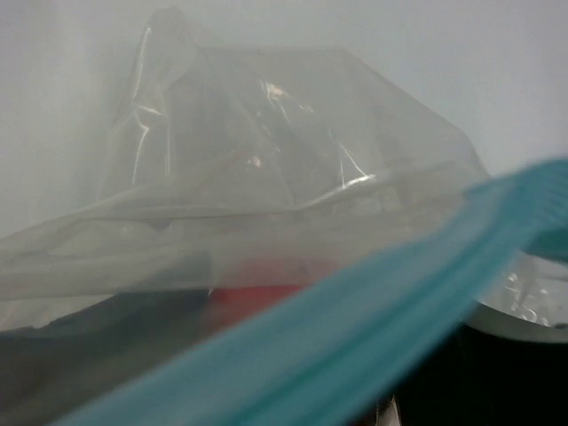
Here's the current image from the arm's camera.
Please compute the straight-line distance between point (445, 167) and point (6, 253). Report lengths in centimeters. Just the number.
26
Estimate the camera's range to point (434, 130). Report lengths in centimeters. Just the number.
24
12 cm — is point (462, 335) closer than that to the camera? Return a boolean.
True
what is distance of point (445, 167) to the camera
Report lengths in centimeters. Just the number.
24
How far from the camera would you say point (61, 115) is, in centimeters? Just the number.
17
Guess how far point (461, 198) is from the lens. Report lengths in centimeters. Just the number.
24
